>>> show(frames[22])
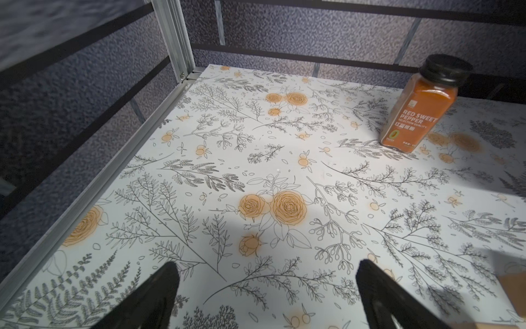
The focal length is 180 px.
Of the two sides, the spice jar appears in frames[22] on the right.
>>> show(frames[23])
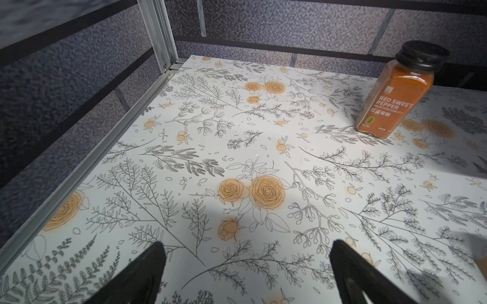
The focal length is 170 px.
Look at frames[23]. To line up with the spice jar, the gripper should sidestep right.
